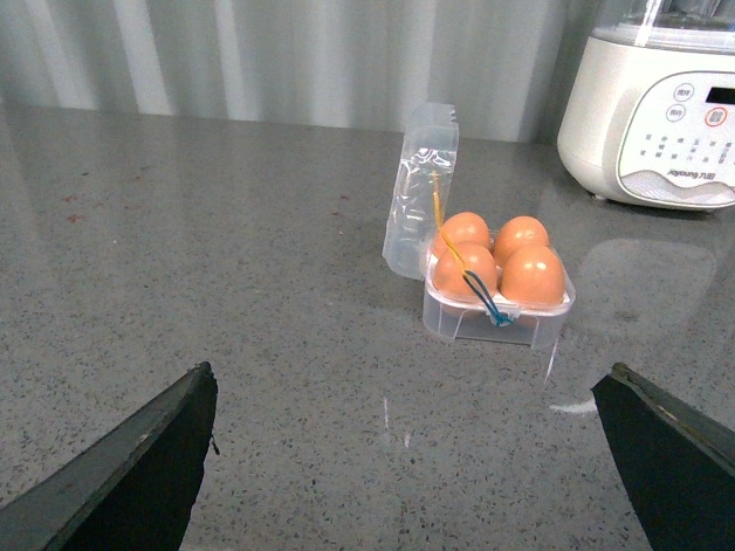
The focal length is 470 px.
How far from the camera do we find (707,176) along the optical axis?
1.572 ft

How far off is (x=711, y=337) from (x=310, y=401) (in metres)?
0.290

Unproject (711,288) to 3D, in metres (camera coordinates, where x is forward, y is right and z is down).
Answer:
(0.395, 0.292, 0.011)

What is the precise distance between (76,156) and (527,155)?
0.624 meters

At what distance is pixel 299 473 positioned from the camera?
22.5 cm

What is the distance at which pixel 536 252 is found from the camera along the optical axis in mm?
306

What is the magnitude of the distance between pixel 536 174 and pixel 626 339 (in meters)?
0.346

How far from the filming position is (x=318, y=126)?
30.42 inches

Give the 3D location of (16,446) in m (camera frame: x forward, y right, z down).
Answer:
(0.230, -0.176, 0.086)

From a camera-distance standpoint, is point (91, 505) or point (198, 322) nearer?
point (91, 505)

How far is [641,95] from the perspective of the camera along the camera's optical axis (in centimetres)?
45.4

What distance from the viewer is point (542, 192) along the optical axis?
22.21 inches

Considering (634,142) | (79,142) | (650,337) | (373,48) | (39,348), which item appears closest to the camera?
(39,348)

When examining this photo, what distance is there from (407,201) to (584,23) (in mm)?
577

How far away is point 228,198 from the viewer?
50.3 cm

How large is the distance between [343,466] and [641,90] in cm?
45.3

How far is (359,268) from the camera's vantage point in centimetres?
39.2

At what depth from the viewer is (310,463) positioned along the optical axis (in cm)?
23.0

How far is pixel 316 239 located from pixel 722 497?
0.381m

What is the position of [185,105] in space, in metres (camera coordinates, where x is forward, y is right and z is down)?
(0.773, -0.302, -0.282)

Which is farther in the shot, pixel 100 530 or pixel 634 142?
pixel 634 142

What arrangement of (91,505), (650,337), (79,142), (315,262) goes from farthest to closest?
(79,142) > (315,262) > (650,337) > (91,505)

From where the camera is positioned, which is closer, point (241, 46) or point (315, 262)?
point (315, 262)
